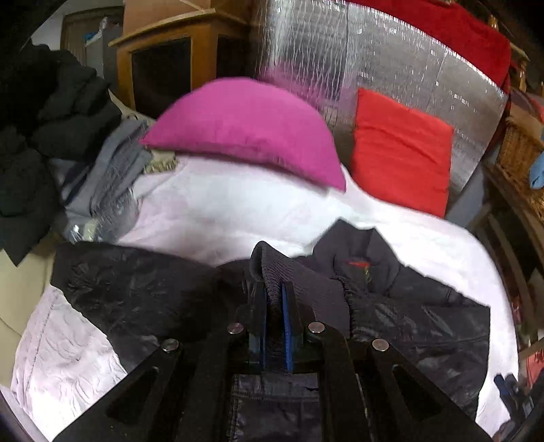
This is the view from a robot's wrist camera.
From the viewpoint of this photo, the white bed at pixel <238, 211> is 15.0 inches away.
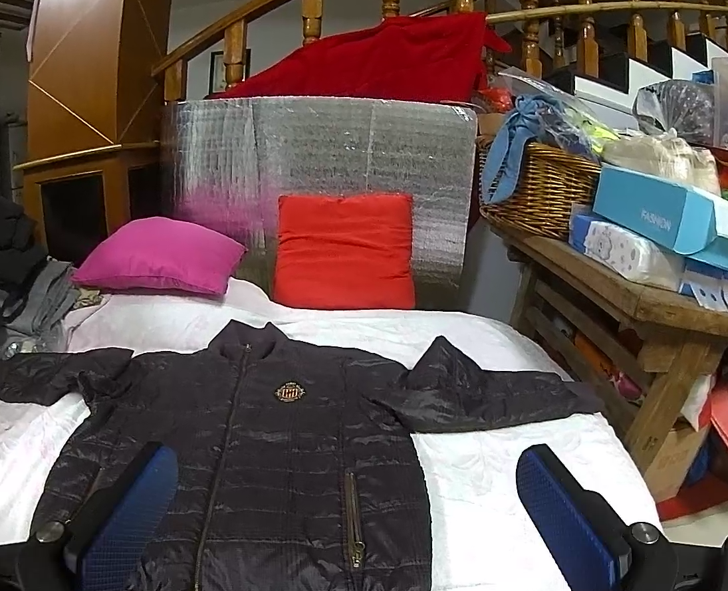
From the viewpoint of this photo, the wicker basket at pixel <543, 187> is 33.2 inches away.
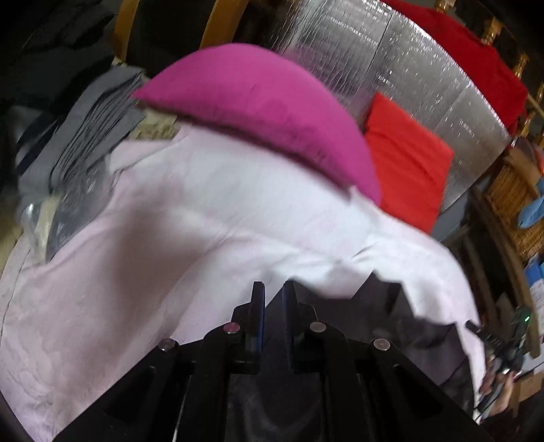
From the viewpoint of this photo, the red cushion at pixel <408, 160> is 20.5 inches away.
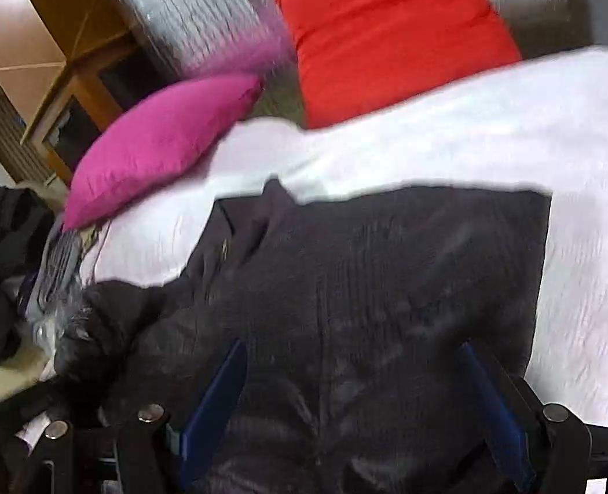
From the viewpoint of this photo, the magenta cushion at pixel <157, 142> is 19.3 inches away.
